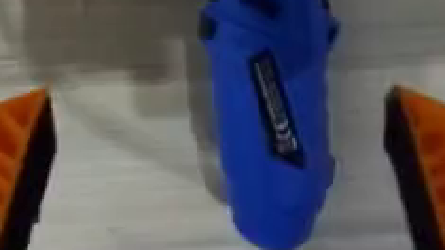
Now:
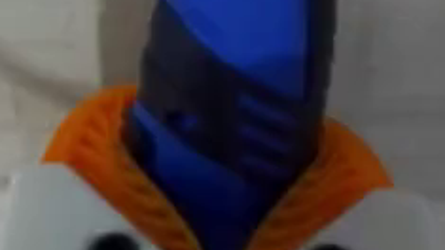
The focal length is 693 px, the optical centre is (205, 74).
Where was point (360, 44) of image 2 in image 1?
out of view
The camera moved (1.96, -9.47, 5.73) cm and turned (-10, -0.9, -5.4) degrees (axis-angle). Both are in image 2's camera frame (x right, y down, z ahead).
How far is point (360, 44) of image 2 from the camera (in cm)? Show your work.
Match in image 1: out of view, so can't triangulate
Depth: about 21.1 cm
